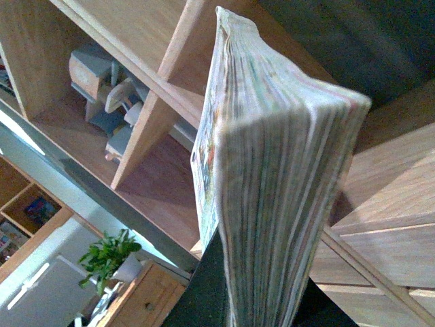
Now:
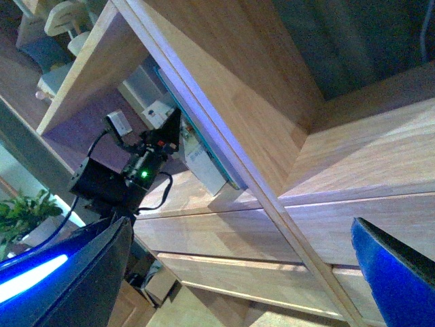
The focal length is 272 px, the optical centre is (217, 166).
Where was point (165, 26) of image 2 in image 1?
[198, 100]
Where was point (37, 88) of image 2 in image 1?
[106, 151]
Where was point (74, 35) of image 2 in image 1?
[128, 108]
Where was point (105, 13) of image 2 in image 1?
[149, 99]
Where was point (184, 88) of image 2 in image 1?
hidden
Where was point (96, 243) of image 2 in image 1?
on the gripper
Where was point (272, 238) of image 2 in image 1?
[336, 263]
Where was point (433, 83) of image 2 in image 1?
out of view
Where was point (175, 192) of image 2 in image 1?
hidden
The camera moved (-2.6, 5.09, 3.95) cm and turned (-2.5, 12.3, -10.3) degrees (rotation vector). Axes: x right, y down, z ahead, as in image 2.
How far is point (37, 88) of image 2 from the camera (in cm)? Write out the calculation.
Match in image 1: (106, 151)
Lens distortion: small
Without the rotation = (106, 151) rotated by (2.5, -12.3, 10.3) degrees = (36, 109)
Shift in y = 109 - 88 = 21 px
Pixels from centre = 109 - 166 = -57 px
Depth = (focal length * move down - pixels from centre * move ahead) / shift = (272 * 5.09 - (-57) * 3.95) / 21 = (1384.48 - (-225.15)) / 21 = 1609.63 / 21 = 76.6 cm
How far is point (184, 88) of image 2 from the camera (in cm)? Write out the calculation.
Match in image 1: hidden, so can't triangulate
Depth: about 35.7 cm
